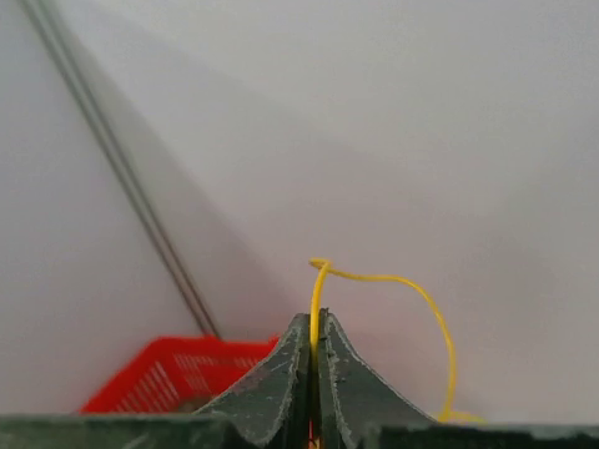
- What's the range from the camera to the spot at (356, 62)? I need it in cm. Number only.
= 63
- Who is nearer to the camera, the spot at (71, 23) or the spot at (539, 167)?
= spot at (539, 167)
- What's the camera's distance to the spot at (262, 193)? I need it in cm. Number only.
= 84
- How much distance separates the camera from the spot at (286, 127)? I need it in cm. Number only.
= 74
- So which is further, the spot at (398, 3) or the spot at (443, 266)?
= spot at (443, 266)
- Q: distance between the spot at (398, 3) and the spot at (356, 62)? I need it in cm. Number only.
= 9
